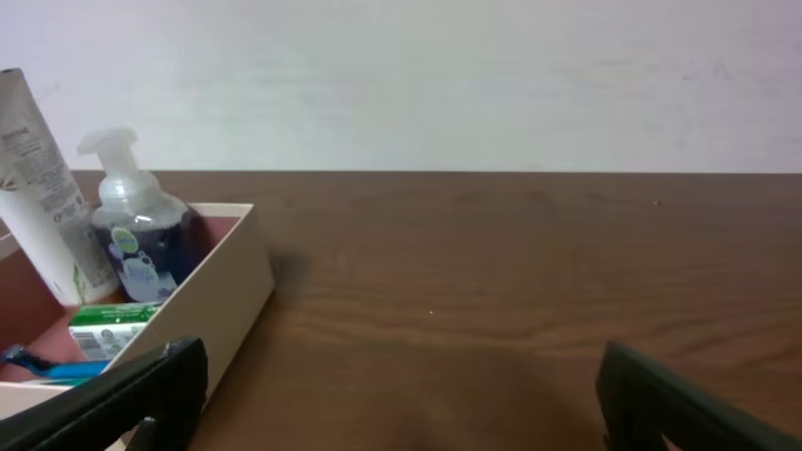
Horizontal alignment with the white tube at [45, 212] requires moving which way, left or right?

Left

What's the distance from my viewpoint to the white tube at [45, 212]?

Approximately 30.6 cm

